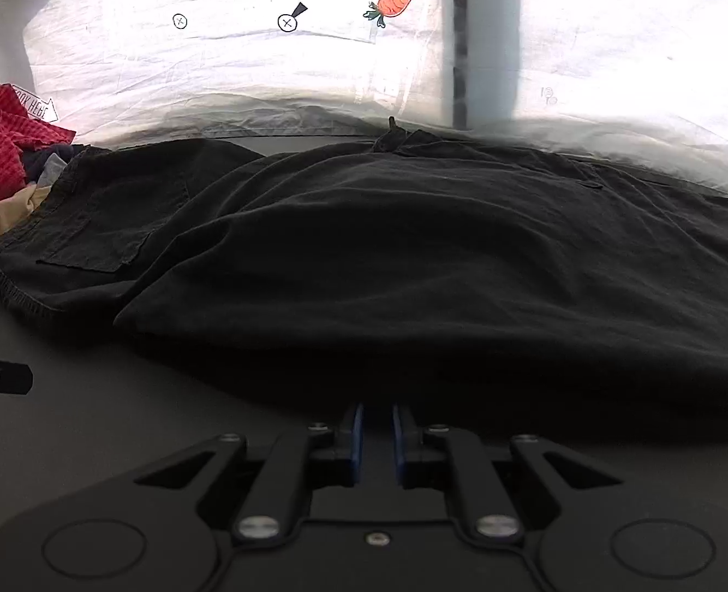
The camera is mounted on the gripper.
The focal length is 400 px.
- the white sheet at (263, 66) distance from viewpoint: 467mm.
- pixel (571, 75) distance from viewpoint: 334mm.
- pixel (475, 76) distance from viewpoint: 376mm.
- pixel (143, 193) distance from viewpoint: 348mm.
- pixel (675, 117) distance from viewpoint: 315mm.
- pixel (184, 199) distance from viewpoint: 322mm.
